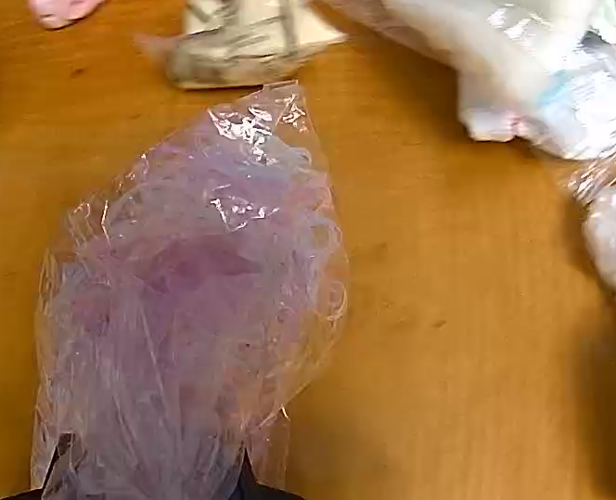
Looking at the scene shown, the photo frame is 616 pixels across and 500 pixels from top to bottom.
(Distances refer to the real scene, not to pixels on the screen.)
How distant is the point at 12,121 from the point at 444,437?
0.690 feet

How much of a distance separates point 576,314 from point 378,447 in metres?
0.077

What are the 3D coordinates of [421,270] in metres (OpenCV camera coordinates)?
(0.036, 0.006, 0.178)

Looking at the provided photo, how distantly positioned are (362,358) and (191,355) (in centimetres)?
6.7

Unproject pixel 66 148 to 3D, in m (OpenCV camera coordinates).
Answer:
(-0.093, -0.042, 0.209)

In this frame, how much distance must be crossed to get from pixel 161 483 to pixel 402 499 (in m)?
0.075

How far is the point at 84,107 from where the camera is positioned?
22.0 cm

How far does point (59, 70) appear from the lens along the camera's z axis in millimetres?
234

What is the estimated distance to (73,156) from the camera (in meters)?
0.206

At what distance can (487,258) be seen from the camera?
0.179m

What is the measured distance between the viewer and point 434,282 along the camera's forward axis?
0.176 meters

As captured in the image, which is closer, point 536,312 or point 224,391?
point 224,391

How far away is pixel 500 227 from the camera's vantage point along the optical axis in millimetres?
184

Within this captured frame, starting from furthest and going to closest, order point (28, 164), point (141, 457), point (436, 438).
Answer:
point (28, 164) > point (436, 438) > point (141, 457)

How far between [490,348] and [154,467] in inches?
4.24

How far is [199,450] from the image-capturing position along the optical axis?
4.02 inches

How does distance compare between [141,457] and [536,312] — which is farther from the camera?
[536,312]

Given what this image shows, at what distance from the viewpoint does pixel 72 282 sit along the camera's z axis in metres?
0.119

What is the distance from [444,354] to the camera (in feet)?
0.541

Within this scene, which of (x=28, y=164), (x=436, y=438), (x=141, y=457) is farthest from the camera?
(x=28, y=164)

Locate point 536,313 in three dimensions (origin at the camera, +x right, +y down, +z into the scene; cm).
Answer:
(7.3, 1.7, 17.0)

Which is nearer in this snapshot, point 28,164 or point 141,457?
point 141,457

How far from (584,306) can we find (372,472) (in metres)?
0.087
